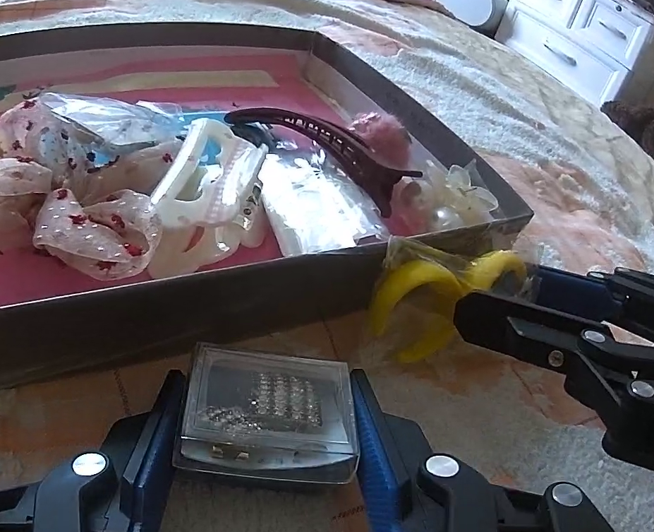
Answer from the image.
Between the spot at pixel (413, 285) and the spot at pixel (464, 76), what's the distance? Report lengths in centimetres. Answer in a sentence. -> The spot at pixel (464, 76) lies at a distance from the spot at pixel (413, 285) of about 36.0 centimetres.
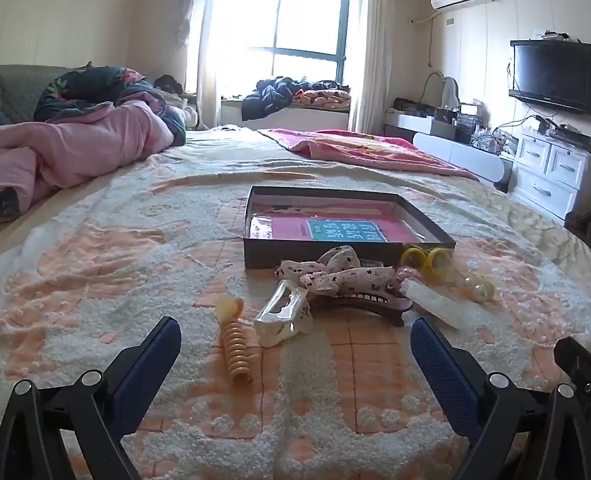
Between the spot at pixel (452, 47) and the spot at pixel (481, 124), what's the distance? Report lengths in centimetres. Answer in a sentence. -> The spot at pixel (481, 124) lies at a distance from the spot at pixel (452, 47) of about 101.8 centimetres.
